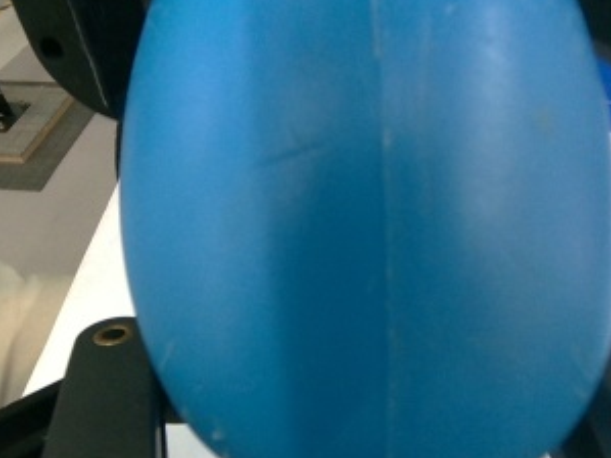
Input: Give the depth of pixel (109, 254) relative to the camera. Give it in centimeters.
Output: 26.4
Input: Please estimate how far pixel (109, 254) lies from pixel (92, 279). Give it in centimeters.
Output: 1.9
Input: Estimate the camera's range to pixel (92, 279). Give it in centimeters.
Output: 25.1
